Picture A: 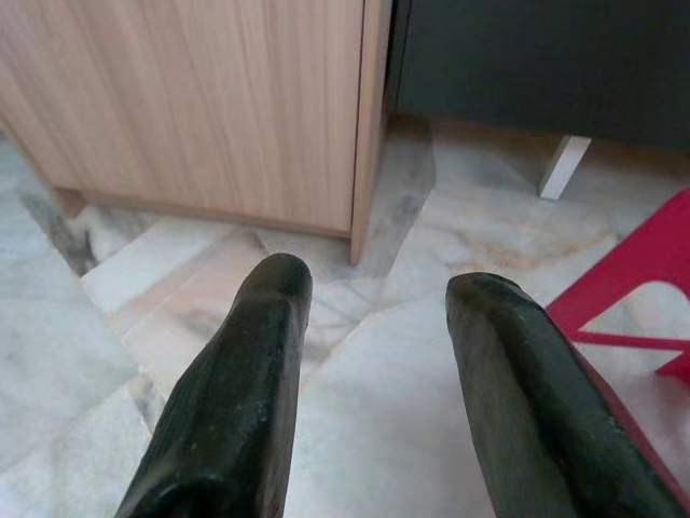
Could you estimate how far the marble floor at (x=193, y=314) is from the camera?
71.9 cm
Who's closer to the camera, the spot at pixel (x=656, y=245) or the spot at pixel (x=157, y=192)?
The spot at pixel (x=656, y=245)
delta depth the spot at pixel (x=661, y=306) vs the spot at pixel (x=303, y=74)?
25.7 cm
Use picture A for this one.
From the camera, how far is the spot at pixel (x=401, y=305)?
74.6 cm
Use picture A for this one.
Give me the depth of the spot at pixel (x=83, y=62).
56.4 cm
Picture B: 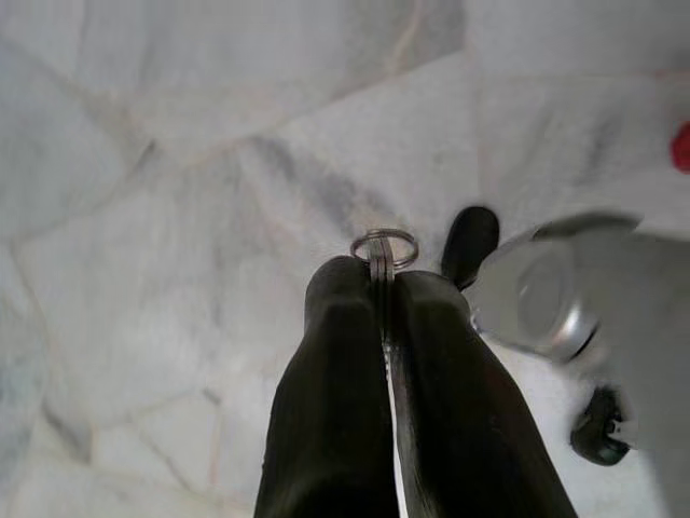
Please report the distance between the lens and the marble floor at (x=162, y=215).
65.2 cm
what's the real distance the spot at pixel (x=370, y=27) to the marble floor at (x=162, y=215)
40.5 cm
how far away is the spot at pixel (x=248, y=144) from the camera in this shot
63.4 cm
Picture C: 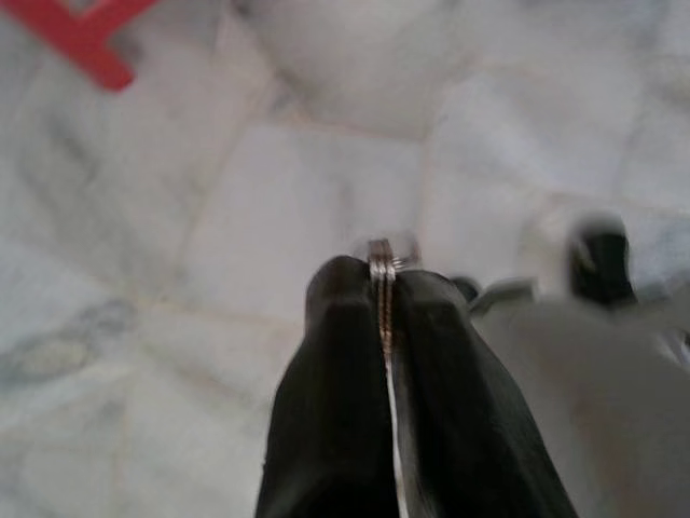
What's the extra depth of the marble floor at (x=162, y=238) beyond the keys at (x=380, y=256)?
56.0 cm
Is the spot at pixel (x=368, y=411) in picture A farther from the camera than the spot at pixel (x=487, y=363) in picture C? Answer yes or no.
Yes
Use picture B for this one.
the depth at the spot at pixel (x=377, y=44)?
60.9 cm
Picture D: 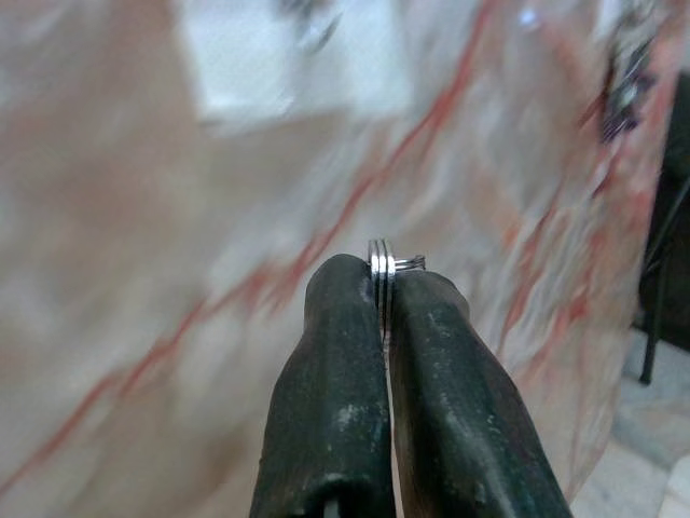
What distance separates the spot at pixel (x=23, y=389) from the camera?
13.4 cm
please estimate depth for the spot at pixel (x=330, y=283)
8.7 cm
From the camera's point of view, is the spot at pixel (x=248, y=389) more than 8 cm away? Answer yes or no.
Yes
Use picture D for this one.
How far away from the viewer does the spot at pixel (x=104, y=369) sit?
14.8 cm
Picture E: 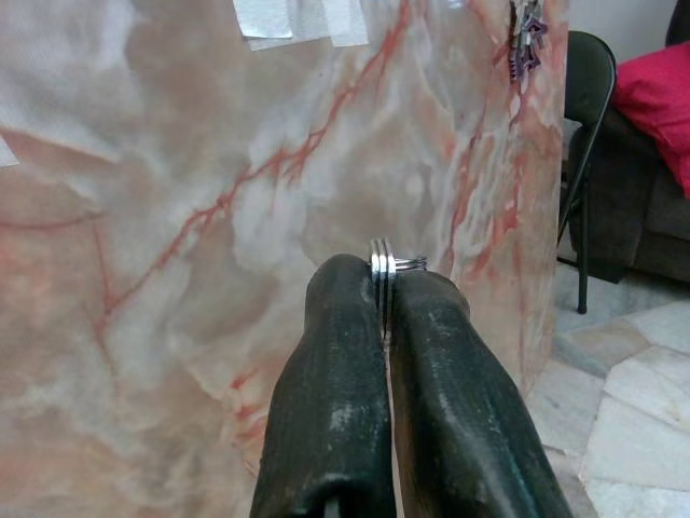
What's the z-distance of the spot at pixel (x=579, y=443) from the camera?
91.5 cm
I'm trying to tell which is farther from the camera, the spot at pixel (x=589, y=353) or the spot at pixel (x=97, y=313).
The spot at pixel (x=589, y=353)
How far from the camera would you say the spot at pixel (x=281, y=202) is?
26.3 cm
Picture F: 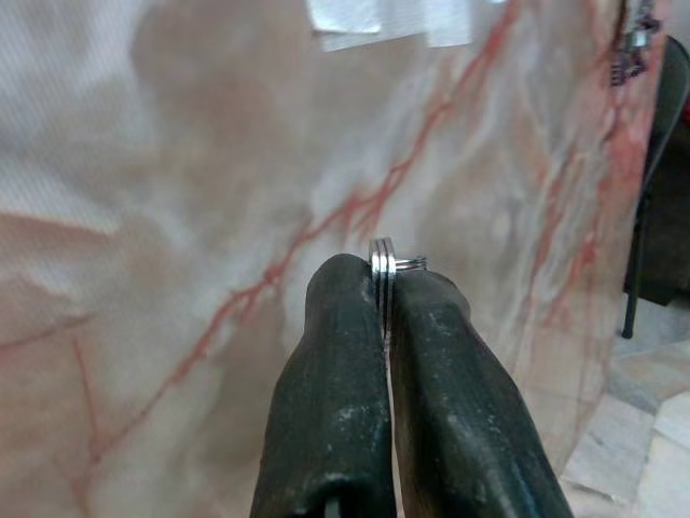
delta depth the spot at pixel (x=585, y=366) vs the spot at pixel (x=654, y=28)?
20.0 cm
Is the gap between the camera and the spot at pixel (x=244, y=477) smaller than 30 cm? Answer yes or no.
Yes
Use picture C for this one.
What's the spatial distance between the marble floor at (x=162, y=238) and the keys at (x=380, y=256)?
62.7 cm
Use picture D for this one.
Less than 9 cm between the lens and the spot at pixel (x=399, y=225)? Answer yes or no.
No
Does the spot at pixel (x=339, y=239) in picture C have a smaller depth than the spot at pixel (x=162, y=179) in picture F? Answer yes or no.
No
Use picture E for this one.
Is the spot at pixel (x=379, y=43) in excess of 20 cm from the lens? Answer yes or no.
Yes
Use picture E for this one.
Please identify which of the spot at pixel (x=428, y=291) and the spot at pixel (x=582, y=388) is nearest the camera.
The spot at pixel (x=428, y=291)
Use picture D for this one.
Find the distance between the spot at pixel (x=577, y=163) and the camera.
34.8 cm
